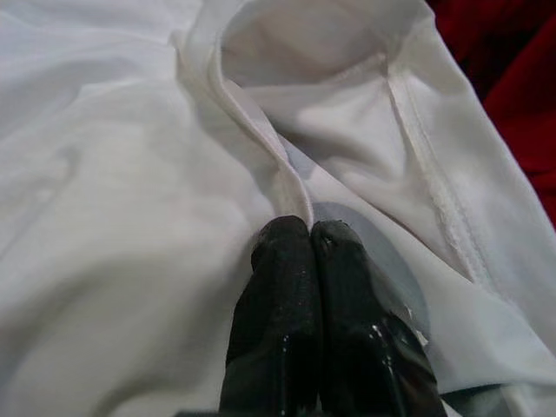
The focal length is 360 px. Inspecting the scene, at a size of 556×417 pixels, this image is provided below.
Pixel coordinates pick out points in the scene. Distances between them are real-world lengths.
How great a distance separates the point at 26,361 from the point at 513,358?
11.3 centimetres

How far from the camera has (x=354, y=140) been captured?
0.124m

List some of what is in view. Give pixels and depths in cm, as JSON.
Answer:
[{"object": "white fabric", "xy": [129, 216], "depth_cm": 9.8}]

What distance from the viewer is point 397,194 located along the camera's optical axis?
11.5 cm

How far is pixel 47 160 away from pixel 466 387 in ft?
0.428

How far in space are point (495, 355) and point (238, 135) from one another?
9.6 cm

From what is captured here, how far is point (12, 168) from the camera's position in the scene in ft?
0.337

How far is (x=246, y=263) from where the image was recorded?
0.309ft

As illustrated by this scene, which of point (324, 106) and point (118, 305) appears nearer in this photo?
point (118, 305)

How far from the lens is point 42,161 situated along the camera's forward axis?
4.15 inches

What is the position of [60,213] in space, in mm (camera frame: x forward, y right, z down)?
(93, -59, 1)

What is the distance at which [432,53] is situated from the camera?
129 millimetres

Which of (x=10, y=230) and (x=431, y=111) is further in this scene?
(x=431, y=111)

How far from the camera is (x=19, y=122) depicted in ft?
0.380

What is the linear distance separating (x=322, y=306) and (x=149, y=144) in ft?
0.275

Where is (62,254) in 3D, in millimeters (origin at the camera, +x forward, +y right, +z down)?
(86, -53, 11)

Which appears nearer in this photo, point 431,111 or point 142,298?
point 142,298

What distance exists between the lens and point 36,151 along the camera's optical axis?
108 mm
